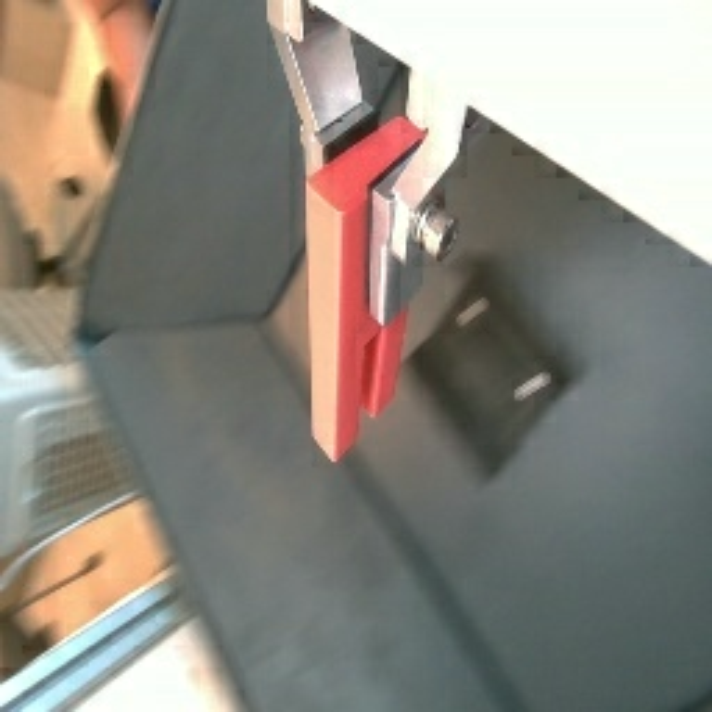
* **the spot at pixel (x=54, y=485) depth estimate:** 102.7 cm.
* **the spot at pixel (x=493, y=298) depth (from camera):** 41.4 cm.
* **nearer to lens (the spot at pixel (x=379, y=490) / the spot at pixel (x=627, y=471)):** The spot at pixel (x=627, y=471).
* **camera-to-spot at pixel (x=362, y=624) distance:** 45.3 cm.
* **depth of the spot at pixel (x=529, y=429):** 40.5 cm.
